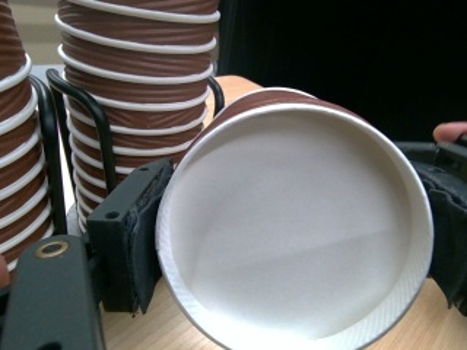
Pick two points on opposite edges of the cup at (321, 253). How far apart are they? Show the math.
Actual size ≈ 6.8 cm
Endpoints: (185, 155), (403, 313)
Size in pixels = √((403 - 185)² + (313 - 155)²) = 269 px
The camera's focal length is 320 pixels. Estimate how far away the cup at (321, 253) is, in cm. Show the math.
Depth = focal length · actual size / size in pixels = 320 · 6.8 / 269 = 8.1 cm
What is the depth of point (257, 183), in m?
0.083
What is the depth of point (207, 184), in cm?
8.2
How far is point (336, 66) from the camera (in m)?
1.247
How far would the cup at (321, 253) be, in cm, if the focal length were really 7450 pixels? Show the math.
Depth = focal length · actual size / size in pixels = 7450 · 6.8 / 269 = 188.3 cm
